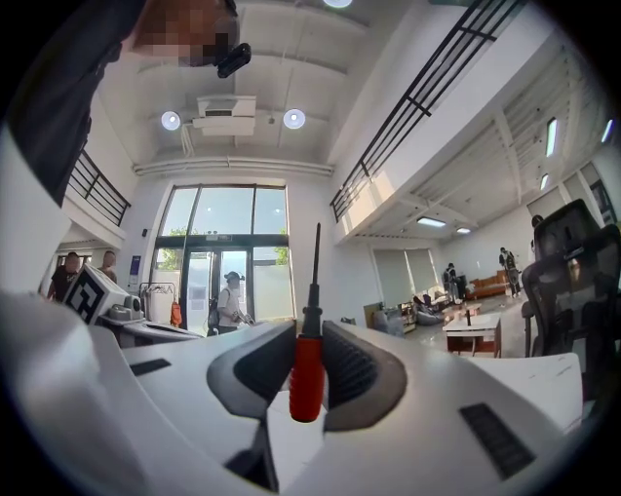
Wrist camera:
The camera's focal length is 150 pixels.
Question: Along the camera's optical axis, how much farther is the point at (324, 213) than the point at (242, 254) (centimetres)? No need to be exact. Tell me briefly.
Answer: 76 cm.

Question: Along the camera's optical axis, how much farther is the point at (328, 259) than the point at (361, 224) (centimetres)? No need to be exact. Tell me briefly.
Answer: 83 cm.

Question: Along the camera's optical axis, how much farther is the point at (341, 129) than the point at (189, 322) (centimetres)? No need to be exact. Tell me briefly.
Answer: 64 cm.

Question: The point at (200, 278) closer than 700 cm to the lens?
Answer: Yes.

Question: Not the pixel distance, the real one: how far is the point at (200, 278) from the point at (341, 129) (centimetres)? No need to be exact. Tell me briefly.
Answer: Estimated: 519 cm.

Question: Work out how far the point at (242, 254) is from the point at (324, 213). (in centimetres) No need to be exact. Tell me briefly.
Answer: It comes to 252 cm.

